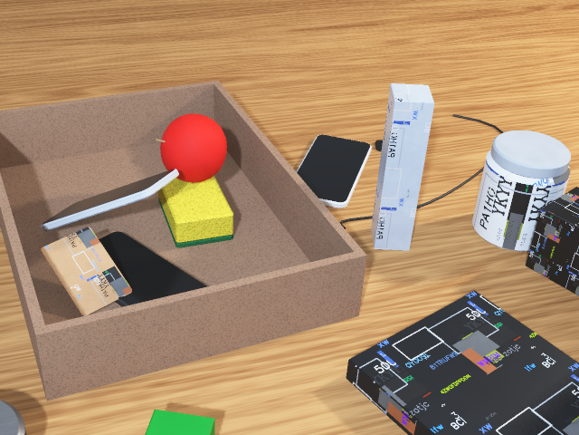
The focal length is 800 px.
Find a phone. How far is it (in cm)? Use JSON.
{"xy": [334, 169], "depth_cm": 99.9}
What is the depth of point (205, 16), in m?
1.430
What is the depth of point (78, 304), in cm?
75.9
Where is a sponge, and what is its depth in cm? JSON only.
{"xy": [196, 212], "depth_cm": 85.2}
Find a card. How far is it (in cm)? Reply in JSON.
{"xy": [86, 271], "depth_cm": 78.0}
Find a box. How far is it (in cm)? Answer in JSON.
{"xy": [401, 165], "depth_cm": 81.7}
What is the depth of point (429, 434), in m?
0.642
